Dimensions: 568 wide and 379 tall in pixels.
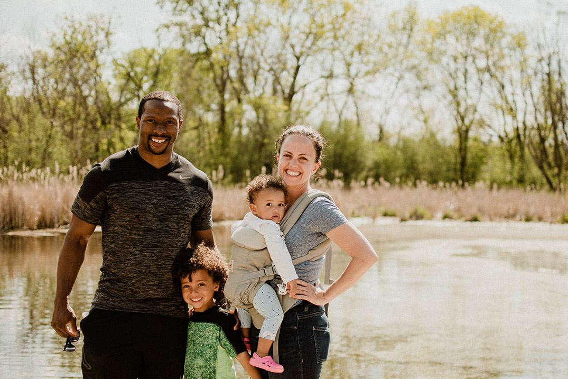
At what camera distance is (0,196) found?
1057 centimetres

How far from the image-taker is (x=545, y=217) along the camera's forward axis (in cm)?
1570

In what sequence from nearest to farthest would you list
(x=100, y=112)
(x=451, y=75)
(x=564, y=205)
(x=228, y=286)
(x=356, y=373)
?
(x=228, y=286) → (x=356, y=373) → (x=564, y=205) → (x=100, y=112) → (x=451, y=75)

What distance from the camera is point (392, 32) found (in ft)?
97.0

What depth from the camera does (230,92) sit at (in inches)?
1088

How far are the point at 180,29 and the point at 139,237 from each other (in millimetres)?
24973

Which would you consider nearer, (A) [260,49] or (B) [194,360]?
(B) [194,360]

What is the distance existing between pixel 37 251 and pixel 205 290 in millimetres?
7195

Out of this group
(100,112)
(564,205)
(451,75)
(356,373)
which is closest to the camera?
(356,373)

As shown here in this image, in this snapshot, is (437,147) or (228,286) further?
(437,147)

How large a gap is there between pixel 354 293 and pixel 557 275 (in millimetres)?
3392

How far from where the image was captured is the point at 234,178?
24.1m

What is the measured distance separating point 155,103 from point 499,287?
242 inches

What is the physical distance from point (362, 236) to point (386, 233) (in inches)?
437

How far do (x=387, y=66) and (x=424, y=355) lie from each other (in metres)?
24.7

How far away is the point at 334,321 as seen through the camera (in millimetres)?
5616

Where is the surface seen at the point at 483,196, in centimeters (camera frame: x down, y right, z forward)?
(23, 669, 1763)

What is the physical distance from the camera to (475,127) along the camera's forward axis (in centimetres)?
2898

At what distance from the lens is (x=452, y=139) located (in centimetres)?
2970

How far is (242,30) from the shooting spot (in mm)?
24054

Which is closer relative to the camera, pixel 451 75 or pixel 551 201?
pixel 551 201

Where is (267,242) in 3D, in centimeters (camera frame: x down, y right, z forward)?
(22, -7, 217)

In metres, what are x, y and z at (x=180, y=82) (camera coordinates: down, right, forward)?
(-4.91, -4.71, 24.26)
